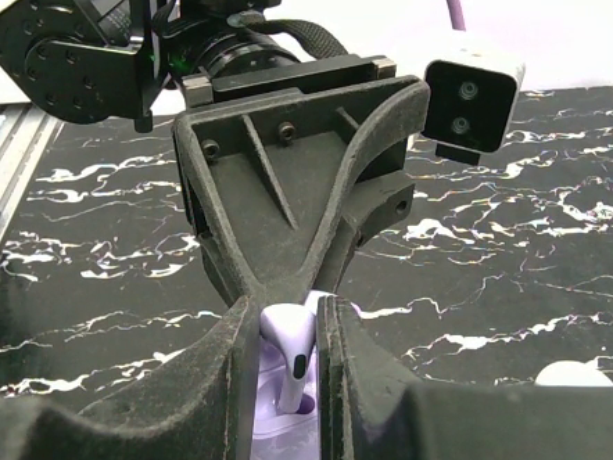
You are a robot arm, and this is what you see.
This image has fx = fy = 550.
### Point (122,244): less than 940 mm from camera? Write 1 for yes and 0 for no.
1

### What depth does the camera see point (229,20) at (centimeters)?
I'd estimate 25.4 cm.

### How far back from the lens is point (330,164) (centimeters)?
Roughly 19.5 cm.

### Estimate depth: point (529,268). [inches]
The camera is 16.8 in from point (529,268).

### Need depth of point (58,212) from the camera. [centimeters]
About 49.7 cm from the camera.

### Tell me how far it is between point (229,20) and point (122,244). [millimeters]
260 mm or so.

